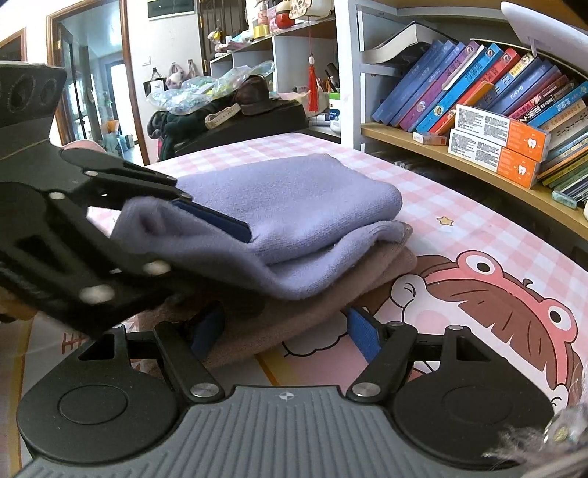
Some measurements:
**Question:** I want the depth gap: how far behind point (162, 238) is point (338, 222) in centimeters?
**Answer:** 6.8 cm

**Question:** Could you estimate how far point (297, 235) is from the camera in centimeters?
**Answer:** 17.0 cm

**Question:** Distance from camera: which is greater, point (176, 129) or point (107, 105)?
**Answer:** point (107, 105)

**Question:** Distance of point (338, 209) from the lens in centimeters?
**Answer:** 18.5 cm

